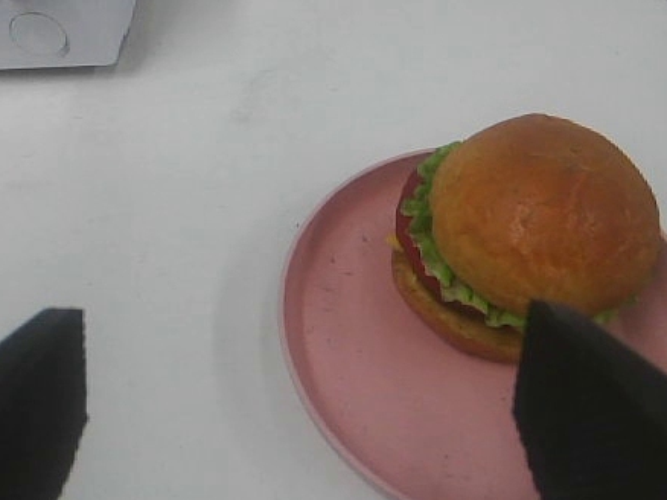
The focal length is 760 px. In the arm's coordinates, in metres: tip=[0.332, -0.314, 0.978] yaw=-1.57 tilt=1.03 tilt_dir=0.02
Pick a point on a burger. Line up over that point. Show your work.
Burger: pixel (538, 226)
Going straight down, the gripper lands: below the picture
Offset right in the picture: about 0.099 m
Offset up in the picture: about 0.126 m
Picture right, in the arm's axes = (cos(yaw), sin(yaw)) = (cos(-1.57), sin(-1.57)) = (0.001, -1.000)
Picture up, in the arm's axes = (-sin(yaw), cos(yaw)) = (1.000, 0.001)
Move = offset right * picture right + offset up * picture up = 0.099 * (0.001, -1.000) + 0.126 * (1.000, 0.001) = (0.126, -0.099) m
Goal = tip + move = (0.332, -0.314) + (0.126, -0.099) = (0.458, -0.413) m
Length of the move = sqrt(0.126^2 + (-0.099)^2) = 0.160 m
Lined up already (within 0.02 m)? 0.160 >= 0.02, so no
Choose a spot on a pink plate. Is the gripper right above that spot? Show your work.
Pink plate: pixel (338, 322)
Going straight down, the gripper lands: below the picture
Offset right in the picture: about 0.017 m
Offset up in the picture: about 0.129 m
Picture right, in the arm's axes = (cos(yaw), sin(yaw)) = (cos(-1.57), sin(-1.57)) = (0.001, -1.000)
Picture up, in the arm's axes = (-sin(yaw), cos(yaw)) = (1.000, 0.001)
Move = offset right * picture right + offset up * picture up = 0.017 * (0.001, -1.000) + 0.129 * (1.000, 0.001) = (0.129, -0.017) m
Goal = tip + move = (0.332, -0.314) + (0.129, -0.017) = (0.461, -0.331) m
Length of the move = sqrt(0.129^2 + (-0.017)^2) = 0.130 m
Lined up (within 0.02 m)? 0.130 >= 0.02, so no
